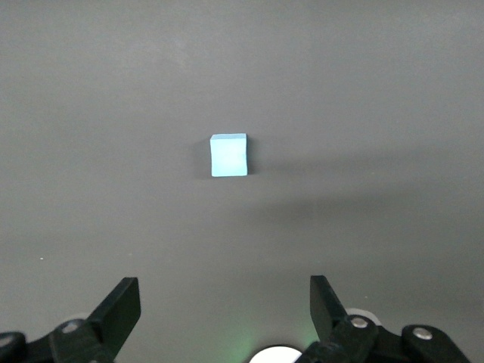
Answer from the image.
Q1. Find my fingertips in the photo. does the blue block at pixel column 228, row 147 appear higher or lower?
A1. higher

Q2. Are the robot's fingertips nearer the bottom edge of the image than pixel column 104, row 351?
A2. no

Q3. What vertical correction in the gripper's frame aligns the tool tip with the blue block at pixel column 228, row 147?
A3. up by 9.5 centimetres

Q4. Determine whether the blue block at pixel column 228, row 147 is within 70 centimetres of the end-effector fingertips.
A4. yes

